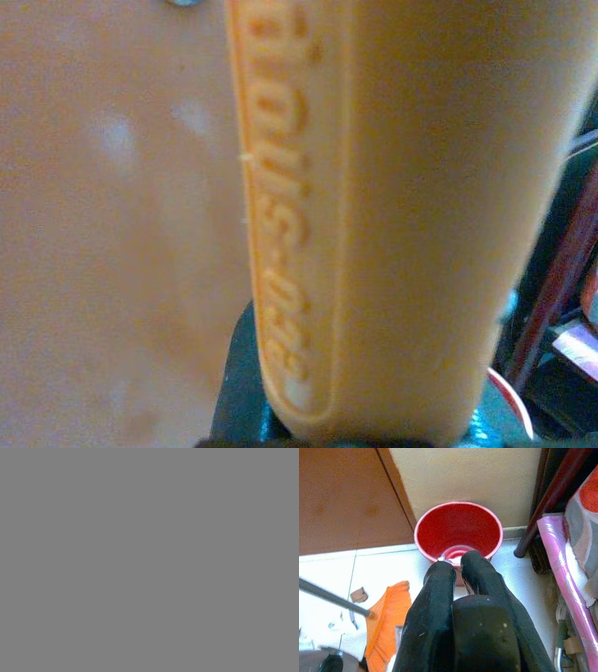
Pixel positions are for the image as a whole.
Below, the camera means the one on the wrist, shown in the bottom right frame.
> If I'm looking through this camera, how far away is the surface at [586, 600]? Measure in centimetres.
43.3 centimetres
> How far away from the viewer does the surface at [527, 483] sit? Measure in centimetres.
63.1 centimetres
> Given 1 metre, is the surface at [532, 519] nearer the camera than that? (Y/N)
Y
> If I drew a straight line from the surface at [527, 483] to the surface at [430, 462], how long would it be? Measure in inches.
12.7 inches
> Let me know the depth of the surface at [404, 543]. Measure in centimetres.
95.3 centimetres
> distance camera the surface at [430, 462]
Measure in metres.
0.567 metres
